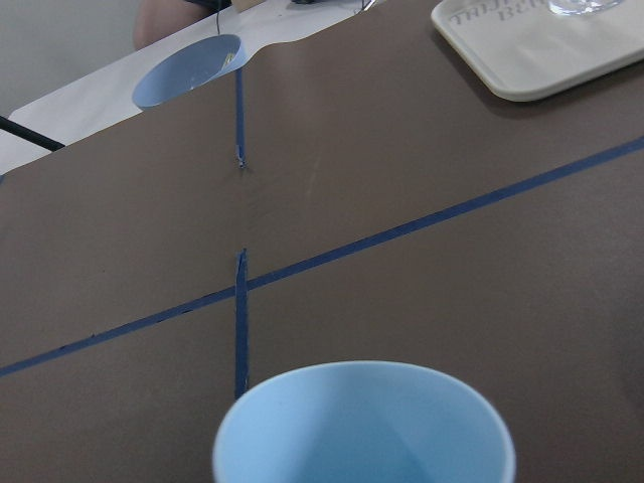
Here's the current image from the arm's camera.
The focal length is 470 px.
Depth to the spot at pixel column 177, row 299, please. 375 millimetres
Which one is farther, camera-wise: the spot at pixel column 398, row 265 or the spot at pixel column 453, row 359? the spot at pixel column 398, row 265
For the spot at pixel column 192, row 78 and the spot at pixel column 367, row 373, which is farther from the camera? the spot at pixel column 192, row 78
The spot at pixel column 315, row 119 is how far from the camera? 480 millimetres
